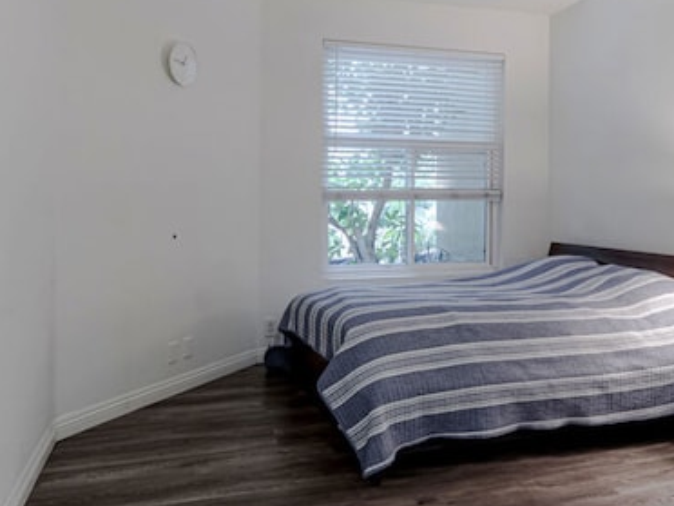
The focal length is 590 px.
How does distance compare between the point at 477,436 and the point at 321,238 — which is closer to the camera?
the point at 477,436

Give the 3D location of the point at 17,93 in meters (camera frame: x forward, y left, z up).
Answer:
(2.15, 1.17, 0.59)

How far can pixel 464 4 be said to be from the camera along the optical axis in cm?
439

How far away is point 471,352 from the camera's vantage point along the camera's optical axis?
264cm

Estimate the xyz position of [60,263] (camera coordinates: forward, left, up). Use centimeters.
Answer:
(287, 132, -5)

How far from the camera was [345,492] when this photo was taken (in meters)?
2.40

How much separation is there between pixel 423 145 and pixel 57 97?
2677 mm

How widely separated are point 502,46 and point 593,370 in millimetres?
2893

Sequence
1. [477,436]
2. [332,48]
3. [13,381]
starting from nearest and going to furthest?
[13,381]
[477,436]
[332,48]

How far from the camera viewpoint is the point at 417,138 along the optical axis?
4.52 meters

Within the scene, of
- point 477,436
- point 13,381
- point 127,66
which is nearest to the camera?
point 13,381

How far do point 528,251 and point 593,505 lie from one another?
2759 mm

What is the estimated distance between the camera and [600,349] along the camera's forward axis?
279 cm

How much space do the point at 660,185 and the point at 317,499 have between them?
2828mm

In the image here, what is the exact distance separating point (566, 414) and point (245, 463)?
4.80 feet

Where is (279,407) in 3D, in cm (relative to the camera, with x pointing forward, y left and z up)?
(337, 32, -86)

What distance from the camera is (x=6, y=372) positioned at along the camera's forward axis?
2063 millimetres

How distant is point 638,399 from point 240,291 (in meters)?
2.48

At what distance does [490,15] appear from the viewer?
4.52 meters

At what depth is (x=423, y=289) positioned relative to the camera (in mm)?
3669

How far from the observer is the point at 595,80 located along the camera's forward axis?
13.7ft

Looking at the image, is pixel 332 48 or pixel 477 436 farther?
pixel 332 48

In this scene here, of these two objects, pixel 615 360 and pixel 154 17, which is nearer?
pixel 615 360
